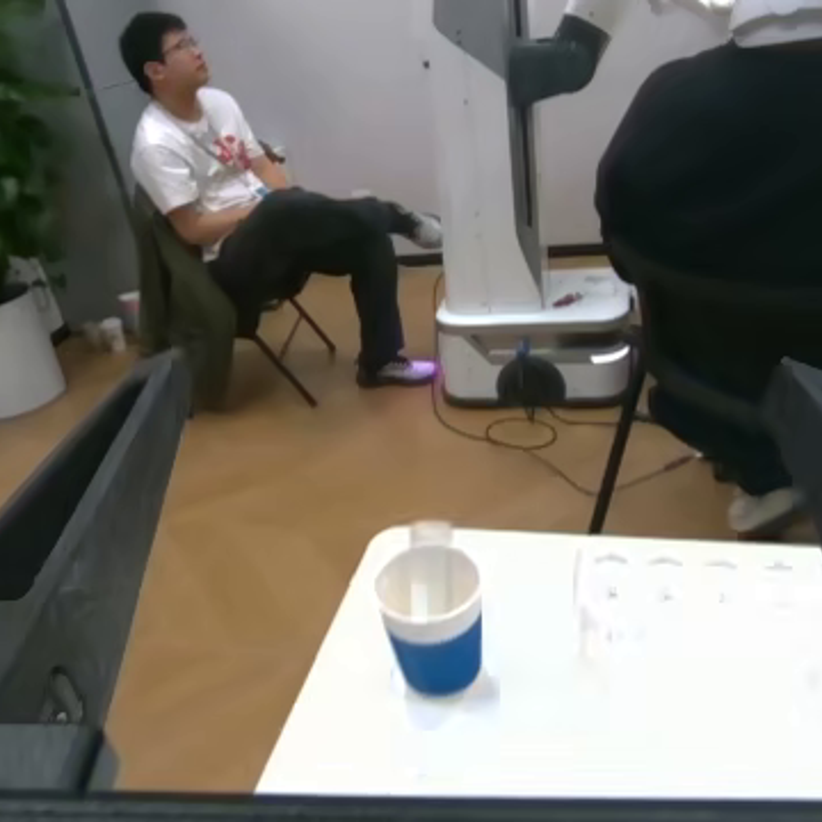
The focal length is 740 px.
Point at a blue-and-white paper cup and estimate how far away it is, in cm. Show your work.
Position in the image: (430, 592)
Endpoints: (429, 549), (429, 695)
Apparent size = 695 - 549 = 146 px
Real size ≈ 10.1 cm
Depth = focal length · real size / apparent size = 740 · 10.1 / 146 = 51.2 cm
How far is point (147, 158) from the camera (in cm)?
215.2
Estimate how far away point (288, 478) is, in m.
2.098
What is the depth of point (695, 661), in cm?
52.0
